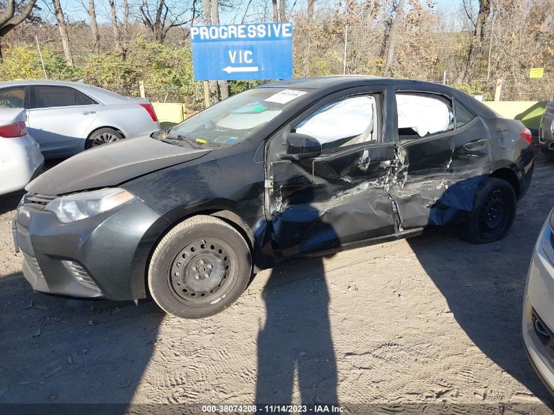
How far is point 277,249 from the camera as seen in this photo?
326cm

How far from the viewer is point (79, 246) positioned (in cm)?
269

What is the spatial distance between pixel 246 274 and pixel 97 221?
1114 mm

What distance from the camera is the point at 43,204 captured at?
293 centimetres

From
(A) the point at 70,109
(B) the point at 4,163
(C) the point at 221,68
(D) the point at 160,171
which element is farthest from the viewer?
(C) the point at 221,68

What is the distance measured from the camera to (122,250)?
2723 millimetres

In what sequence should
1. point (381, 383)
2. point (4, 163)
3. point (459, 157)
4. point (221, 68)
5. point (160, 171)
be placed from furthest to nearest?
point (221, 68) > point (4, 163) > point (459, 157) > point (160, 171) > point (381, 383)

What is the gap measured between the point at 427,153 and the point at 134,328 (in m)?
2.83

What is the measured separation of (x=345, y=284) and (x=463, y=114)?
2.06 m

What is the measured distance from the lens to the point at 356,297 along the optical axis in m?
3.40

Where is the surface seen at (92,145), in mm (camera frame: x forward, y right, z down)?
(7273, -3151, -1062)

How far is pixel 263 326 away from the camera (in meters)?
3.03

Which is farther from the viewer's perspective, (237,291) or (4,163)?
(4,163)

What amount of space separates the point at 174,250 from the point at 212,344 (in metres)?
0.67

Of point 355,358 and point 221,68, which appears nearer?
point 355,358

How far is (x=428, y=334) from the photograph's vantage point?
2922 mm

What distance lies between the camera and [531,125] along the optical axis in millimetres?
10266

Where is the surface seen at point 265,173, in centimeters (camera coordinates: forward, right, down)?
(317, -9, -25)

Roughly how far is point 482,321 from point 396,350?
79cm

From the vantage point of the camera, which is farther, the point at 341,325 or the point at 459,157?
the point at 459,157

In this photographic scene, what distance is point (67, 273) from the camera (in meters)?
2.82

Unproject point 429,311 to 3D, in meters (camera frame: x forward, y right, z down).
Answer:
(3.21, 1.14, 0.78)

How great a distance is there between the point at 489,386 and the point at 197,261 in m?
1.97
